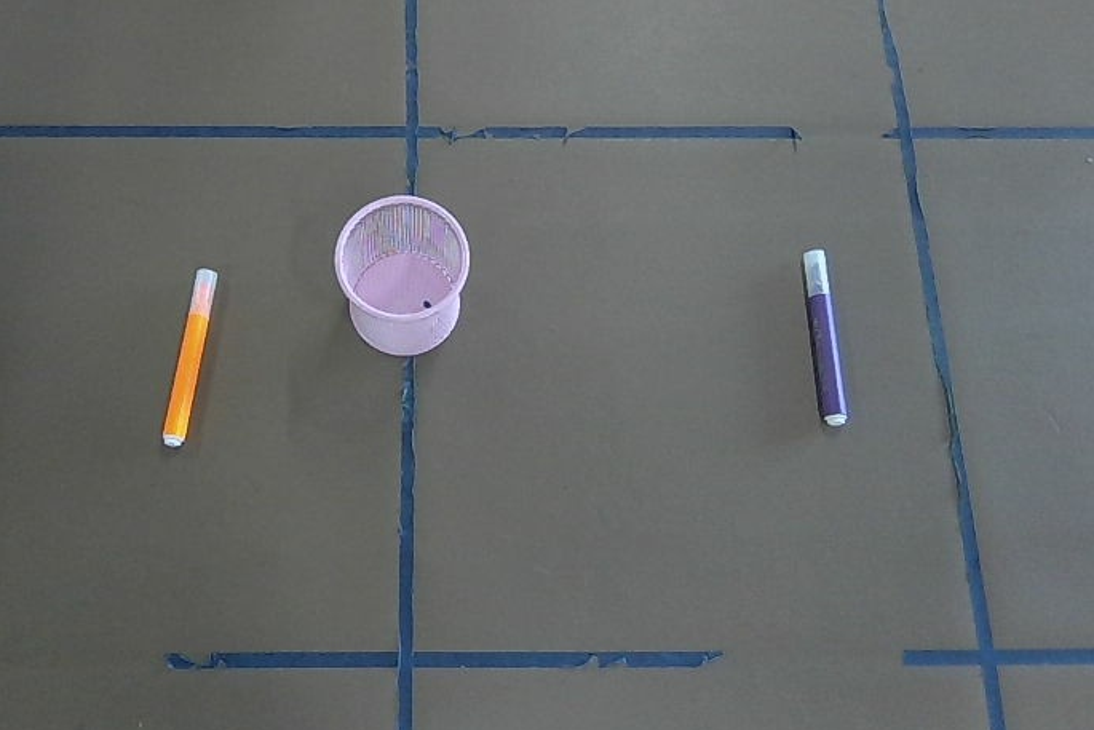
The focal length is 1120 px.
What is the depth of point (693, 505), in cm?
79.4
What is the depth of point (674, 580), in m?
0.781
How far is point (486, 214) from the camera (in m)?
0.873
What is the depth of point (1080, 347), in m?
0.836
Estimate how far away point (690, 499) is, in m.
0.795
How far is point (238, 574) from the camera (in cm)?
77.2
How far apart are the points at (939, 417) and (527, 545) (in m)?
0.318
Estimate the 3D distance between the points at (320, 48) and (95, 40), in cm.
18.8
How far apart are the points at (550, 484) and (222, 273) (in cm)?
29.2
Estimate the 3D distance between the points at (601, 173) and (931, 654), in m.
0.416
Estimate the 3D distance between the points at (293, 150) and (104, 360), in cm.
21.8
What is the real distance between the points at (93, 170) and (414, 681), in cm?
45.9
